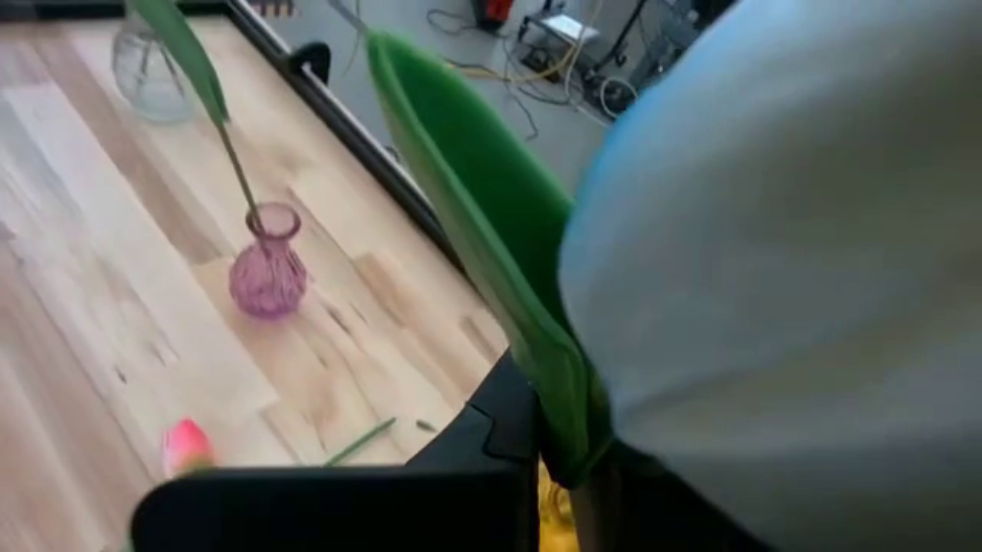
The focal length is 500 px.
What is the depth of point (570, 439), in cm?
7.7
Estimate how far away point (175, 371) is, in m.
0.38
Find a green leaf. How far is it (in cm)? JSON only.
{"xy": [203, 69], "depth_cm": 26.4}
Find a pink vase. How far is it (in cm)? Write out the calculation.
Location: (267, 275)
Edges: (235, 260), (299, 260)
Size in the image = 299 - 235 = 64 px
Actual size ≈ 4.9 cm
Depth = focal length · actual size / size in the image = 500 · 4.9 / 64 = 38.3 cm
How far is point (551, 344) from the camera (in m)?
0.07
